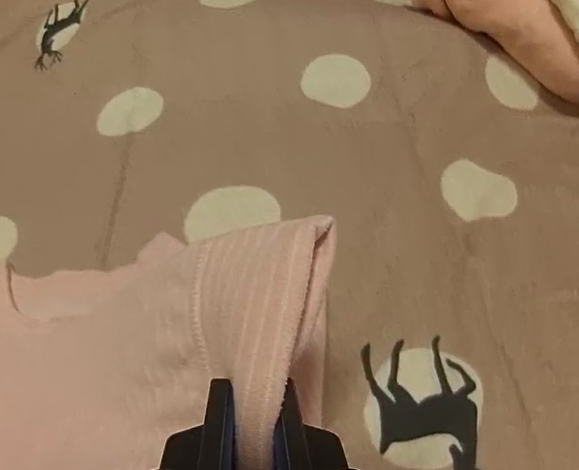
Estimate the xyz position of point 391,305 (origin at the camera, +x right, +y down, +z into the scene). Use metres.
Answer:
(0.062, 0.042, 0.277)

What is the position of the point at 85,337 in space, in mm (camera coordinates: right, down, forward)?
(-112, 55, 238)

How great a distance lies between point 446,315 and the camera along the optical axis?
272 millimetres

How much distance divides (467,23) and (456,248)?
0.930 feet

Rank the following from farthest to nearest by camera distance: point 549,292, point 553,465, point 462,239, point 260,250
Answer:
1. point 462,239
2. point 549,292
3. point 553,465
4. point 260,250

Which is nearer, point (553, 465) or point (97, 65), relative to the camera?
point (553, 465)

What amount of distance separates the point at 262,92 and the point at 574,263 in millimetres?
311

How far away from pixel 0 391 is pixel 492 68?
0.519m

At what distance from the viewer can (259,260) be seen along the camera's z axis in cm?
12.3

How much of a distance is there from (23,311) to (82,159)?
166 millimetres

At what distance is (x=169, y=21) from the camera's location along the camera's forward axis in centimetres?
46.6

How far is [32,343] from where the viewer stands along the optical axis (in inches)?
9.69

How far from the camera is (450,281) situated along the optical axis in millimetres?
290

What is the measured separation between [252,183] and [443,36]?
28.0cm

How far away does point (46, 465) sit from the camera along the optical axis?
0.187 metres

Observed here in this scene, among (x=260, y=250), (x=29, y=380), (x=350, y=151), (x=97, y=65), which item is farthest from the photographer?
(x=97, y=65)

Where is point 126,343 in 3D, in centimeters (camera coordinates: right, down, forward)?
(-7.9, 5.3, 21.5)

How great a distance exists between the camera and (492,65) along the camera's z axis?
449mm

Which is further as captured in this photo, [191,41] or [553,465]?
[191,41]

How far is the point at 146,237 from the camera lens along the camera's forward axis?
0.319 metres

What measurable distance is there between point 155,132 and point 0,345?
233 millimetres

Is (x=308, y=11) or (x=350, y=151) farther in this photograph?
(x=308, y=11)

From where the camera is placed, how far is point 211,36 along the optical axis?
46.0 cm
